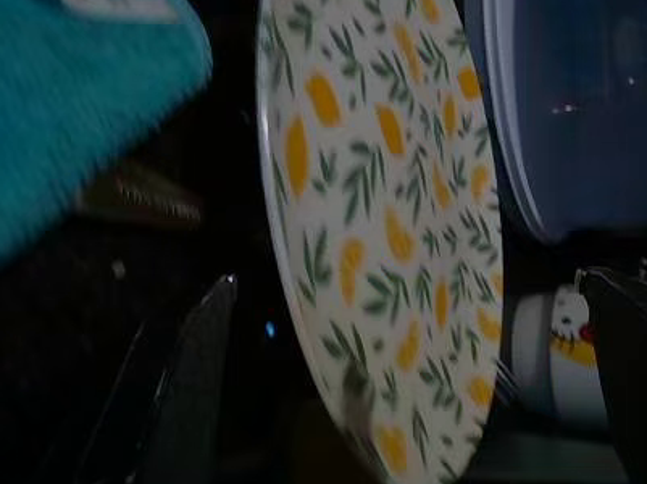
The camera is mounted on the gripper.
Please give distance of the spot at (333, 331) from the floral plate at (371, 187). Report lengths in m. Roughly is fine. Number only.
0.06
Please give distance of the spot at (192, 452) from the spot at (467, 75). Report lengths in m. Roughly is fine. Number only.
0.25
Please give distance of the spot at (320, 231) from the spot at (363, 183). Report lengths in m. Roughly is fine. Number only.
0.04
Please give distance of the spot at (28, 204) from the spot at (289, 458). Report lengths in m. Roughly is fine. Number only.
0.12
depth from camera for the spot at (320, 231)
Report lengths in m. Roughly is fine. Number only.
0.18
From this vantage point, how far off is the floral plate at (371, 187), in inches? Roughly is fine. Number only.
8
